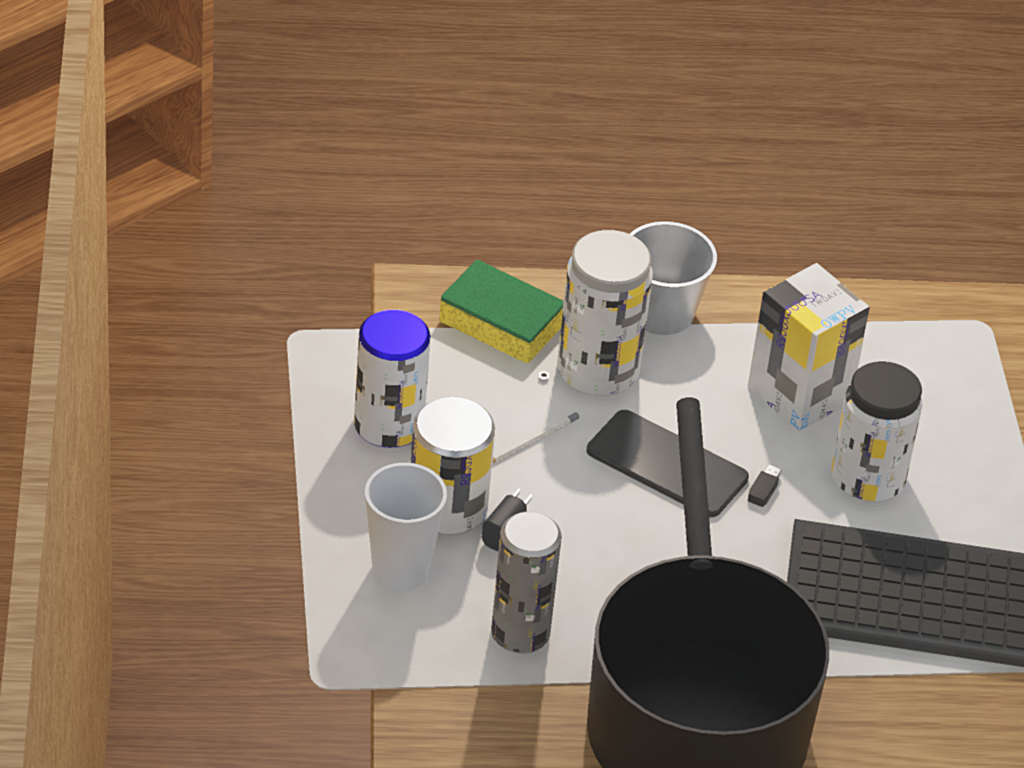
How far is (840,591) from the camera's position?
3187 mm

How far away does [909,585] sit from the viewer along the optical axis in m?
3.20

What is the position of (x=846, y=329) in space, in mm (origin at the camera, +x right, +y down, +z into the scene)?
(310, -51, 3291)

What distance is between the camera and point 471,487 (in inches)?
125.36

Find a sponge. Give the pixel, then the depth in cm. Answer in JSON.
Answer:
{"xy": [501, 311], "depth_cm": 339.0}

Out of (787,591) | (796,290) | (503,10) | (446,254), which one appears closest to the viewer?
(787,591)

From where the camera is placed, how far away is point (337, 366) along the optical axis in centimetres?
337.0

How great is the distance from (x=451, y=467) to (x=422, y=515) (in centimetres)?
5.2

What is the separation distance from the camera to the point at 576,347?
3328mm

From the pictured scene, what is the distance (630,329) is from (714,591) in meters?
0.32

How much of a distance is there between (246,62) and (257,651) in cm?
100.9

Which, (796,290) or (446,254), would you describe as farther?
(446,254)

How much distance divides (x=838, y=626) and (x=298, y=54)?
1708 millimetres

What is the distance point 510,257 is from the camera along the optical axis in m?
4.39

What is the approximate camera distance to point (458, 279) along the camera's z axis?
341.7 cm

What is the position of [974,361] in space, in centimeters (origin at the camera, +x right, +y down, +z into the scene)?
(44.8, -2.2, 343.6)

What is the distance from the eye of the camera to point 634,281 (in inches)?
128.66

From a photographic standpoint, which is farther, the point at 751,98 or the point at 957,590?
the point at 751,98
